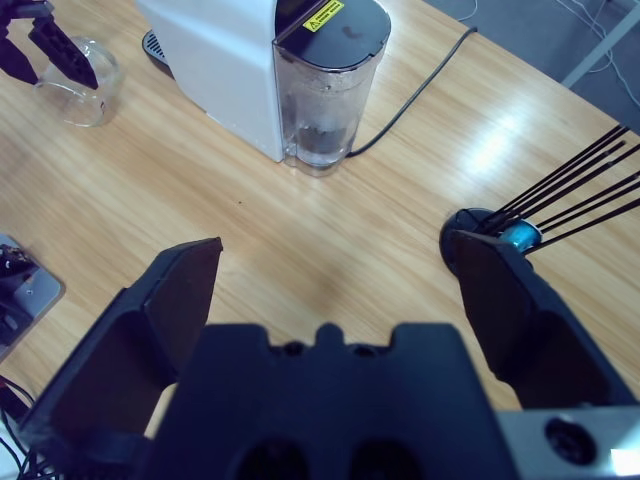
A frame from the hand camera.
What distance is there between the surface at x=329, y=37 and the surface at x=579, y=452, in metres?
~0.29 m.

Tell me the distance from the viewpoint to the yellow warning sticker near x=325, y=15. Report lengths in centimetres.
~25 cm.

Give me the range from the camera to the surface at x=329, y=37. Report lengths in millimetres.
~244 mm.

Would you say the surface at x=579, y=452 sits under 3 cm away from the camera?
No.

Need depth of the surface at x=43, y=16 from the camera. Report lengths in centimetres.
~26 cm.

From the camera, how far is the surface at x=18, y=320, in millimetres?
~299 mm.

